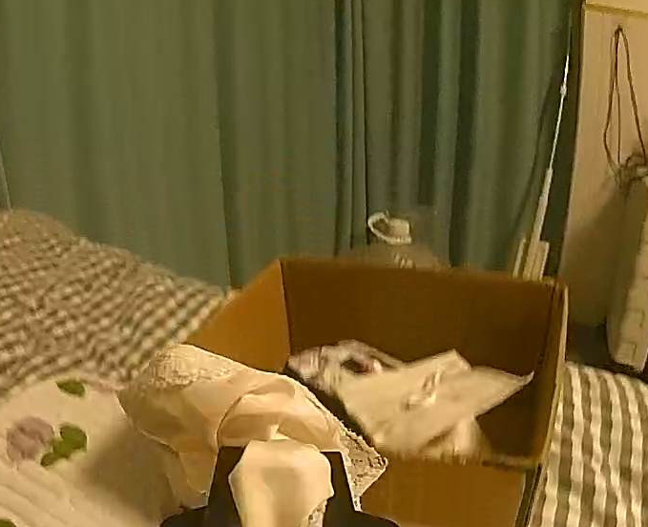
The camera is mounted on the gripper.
Of the spot at pixel (554,61) and the spot at pixel (257,502), the shallower in depth is the spot at pixel (257,502).
The camera's distance to the spot at pixel (333,151) comes out to 2.27 m.
The camera's distance to the spot at pixel (606,335) comes out to 1.82 m.
From the camera's viewpoint, the closer of the spot at pixel (84,134) and the spot at pixel (239,113) is the spot at pixel (84,134).
